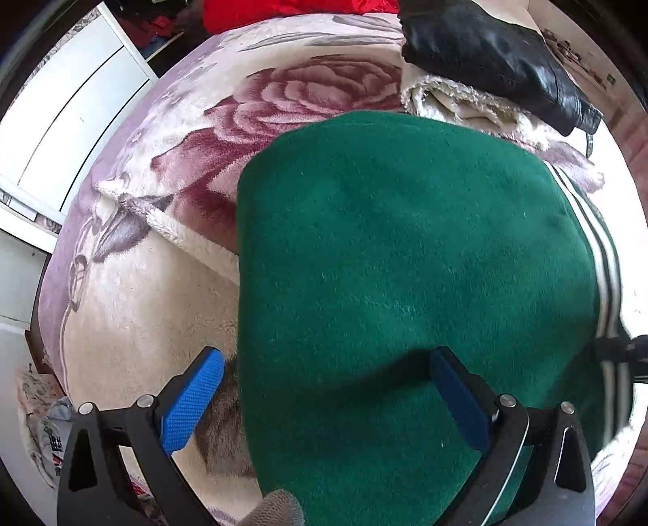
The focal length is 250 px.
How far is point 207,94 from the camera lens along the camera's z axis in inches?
13.80

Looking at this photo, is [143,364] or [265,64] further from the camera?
[265,64]

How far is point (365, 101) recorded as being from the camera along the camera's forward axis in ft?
0.924

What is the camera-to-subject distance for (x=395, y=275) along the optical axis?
0.122m

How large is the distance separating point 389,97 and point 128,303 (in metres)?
0.450

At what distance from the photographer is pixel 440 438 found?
0.094 m

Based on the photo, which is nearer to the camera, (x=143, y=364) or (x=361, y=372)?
(x=361, y=372)

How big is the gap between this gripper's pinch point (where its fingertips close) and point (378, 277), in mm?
43

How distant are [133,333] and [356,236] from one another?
11.33 inches

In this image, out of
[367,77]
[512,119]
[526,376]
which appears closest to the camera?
[526,376]

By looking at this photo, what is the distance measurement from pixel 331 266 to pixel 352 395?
0.065 m

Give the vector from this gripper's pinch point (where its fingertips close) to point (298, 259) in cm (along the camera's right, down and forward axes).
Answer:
(-1.4, -4.2, 0.0)

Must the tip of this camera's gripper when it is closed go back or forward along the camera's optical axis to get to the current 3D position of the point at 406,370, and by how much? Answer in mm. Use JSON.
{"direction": "back", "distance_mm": 23}

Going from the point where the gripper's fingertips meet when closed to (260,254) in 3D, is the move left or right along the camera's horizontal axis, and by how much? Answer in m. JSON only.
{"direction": "left", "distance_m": 0.036}

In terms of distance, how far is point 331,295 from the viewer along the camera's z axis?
12.1 cm

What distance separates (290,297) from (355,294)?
3.3 cm

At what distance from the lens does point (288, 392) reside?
4.45 inches

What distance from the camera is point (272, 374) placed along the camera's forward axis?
0.117 metres

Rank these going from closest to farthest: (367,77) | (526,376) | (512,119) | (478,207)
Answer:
(526,376)
(478,207)
(512,119)
(367,77)

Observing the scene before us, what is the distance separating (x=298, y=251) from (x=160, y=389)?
23.4cm

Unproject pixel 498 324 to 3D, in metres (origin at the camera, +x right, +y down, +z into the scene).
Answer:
(0.092, 0.027, 0.106)

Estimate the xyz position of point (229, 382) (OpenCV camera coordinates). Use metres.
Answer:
(-0.087, 0.100, 0.199)

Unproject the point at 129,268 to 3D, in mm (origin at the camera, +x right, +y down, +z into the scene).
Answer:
(-255, -5, 250)

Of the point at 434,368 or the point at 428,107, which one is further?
the point at 428,107

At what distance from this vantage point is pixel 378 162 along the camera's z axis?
13.4 cm

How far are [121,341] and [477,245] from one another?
1.252 ft

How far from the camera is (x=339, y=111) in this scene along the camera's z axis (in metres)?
0.278
